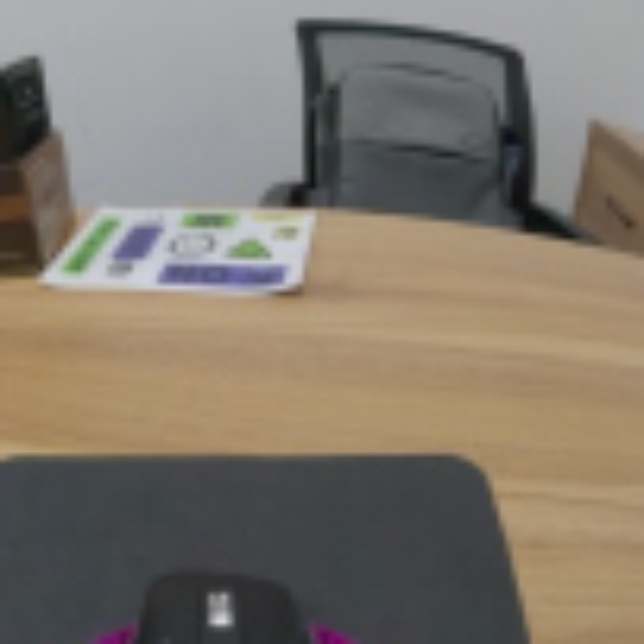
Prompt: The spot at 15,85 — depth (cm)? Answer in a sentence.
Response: The depth is 32.9 cm.

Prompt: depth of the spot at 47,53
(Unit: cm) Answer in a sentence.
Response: The spot at 47,53 sits about 135.6 cm away.

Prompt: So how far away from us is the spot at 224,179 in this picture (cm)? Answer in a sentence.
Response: The spot at 224,179 sits about 163.6 cm away.

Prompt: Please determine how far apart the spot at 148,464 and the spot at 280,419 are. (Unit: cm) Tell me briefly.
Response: Estimated: 7.5 cm.

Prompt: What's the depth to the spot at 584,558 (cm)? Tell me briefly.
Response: Estimated at 23.1 cm.

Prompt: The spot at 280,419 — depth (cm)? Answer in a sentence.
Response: The spot at 280,419 sits about 29.2 cm away.

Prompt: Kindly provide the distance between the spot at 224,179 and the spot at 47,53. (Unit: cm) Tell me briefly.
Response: Best guess: 68.1 cm.

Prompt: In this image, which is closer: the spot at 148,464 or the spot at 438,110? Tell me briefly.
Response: Closer: the spot at 148,464

